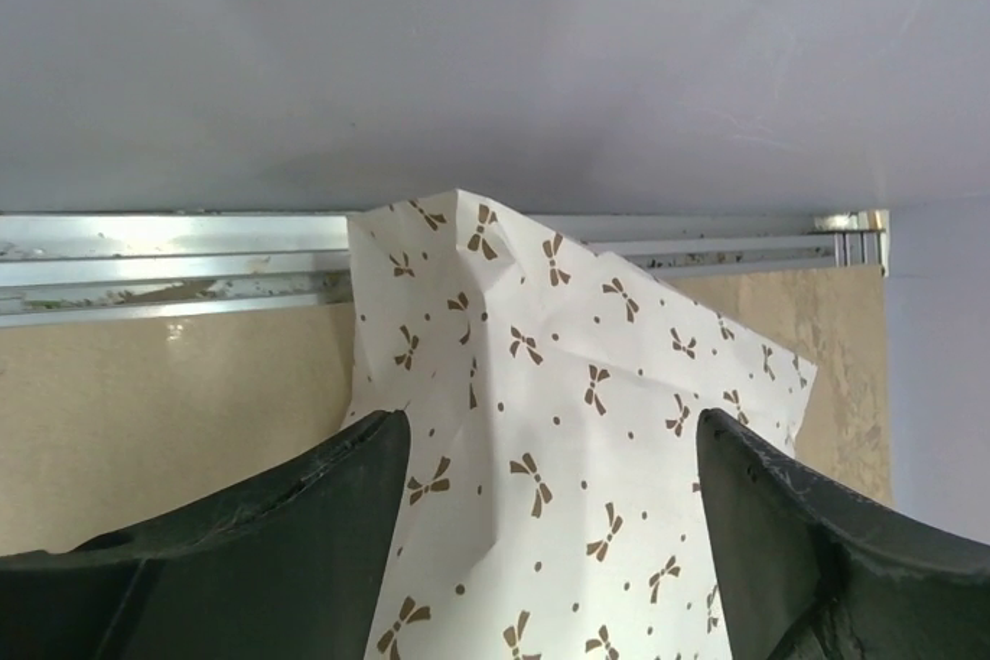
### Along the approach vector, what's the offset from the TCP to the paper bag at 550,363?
3.8 centimetres.

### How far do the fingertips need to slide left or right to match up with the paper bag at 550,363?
0.3 centimetres to the left.

